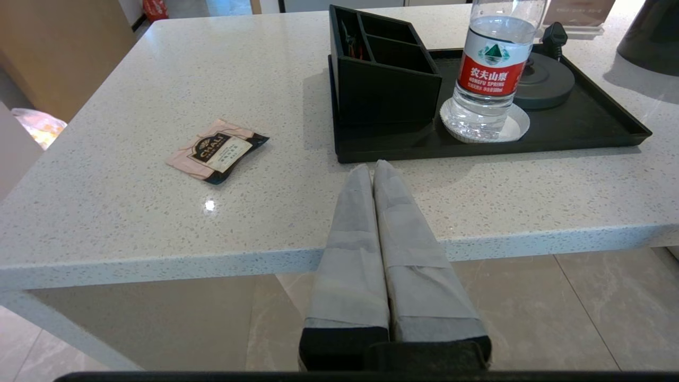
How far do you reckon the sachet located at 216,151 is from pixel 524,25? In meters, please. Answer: Approx. 0.337 m.
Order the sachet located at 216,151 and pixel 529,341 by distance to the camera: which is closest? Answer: The sachet located at 216,151.
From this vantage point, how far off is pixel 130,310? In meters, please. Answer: Approx. 0.491 m.
